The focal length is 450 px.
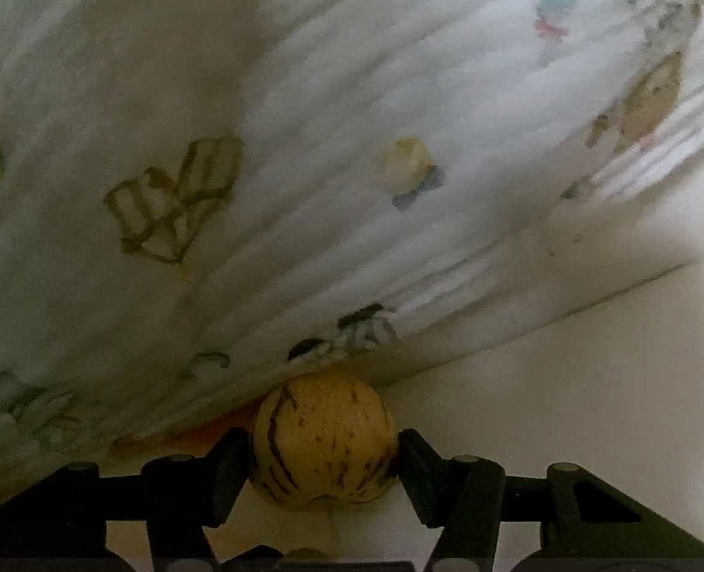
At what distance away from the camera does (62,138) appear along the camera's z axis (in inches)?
2.66

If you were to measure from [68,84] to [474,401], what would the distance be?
0.537 feet

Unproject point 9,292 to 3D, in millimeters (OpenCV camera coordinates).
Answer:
(-78, -1, 83)

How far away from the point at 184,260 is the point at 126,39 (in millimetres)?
54

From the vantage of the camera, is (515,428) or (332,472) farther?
(515,428)

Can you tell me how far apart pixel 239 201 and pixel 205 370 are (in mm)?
58

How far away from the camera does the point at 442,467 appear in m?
0.101

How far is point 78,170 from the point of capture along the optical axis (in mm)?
73

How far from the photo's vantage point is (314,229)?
11.0 cm

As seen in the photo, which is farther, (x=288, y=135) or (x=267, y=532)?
(x=267, y=532)

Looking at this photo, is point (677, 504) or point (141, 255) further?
point (677, 504)

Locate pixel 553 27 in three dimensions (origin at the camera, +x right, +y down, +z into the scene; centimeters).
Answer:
(4.1, -5.4, 7.5)

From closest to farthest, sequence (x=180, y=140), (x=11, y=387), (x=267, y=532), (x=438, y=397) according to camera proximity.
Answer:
(x=180, y=140) → (x=11, y=387) → (x=267, y=532) → (x=438, y=397)

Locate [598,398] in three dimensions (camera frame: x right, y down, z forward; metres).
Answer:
(0.096, 0.041, 0.154)

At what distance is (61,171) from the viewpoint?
0.071 metres

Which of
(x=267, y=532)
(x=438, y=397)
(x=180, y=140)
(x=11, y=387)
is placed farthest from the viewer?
(x=438, y=397)

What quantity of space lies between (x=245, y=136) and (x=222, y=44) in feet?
0.071

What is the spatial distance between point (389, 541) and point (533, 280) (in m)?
0.113

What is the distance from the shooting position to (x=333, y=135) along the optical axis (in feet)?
0.317

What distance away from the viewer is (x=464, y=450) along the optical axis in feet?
0.512

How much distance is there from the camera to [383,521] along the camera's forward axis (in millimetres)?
146

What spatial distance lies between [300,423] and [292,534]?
6.0 centimetres

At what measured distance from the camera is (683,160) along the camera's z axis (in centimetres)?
11.2
